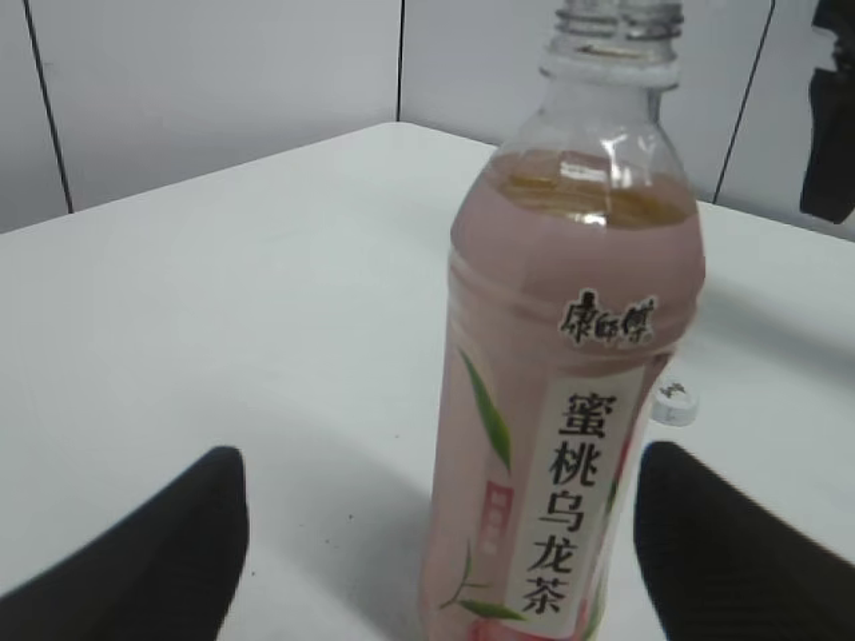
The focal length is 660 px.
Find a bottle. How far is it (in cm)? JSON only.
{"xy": [442, 533], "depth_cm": 19.8}
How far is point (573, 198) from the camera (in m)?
0.14
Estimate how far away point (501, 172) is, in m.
0.15
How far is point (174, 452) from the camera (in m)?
0.31
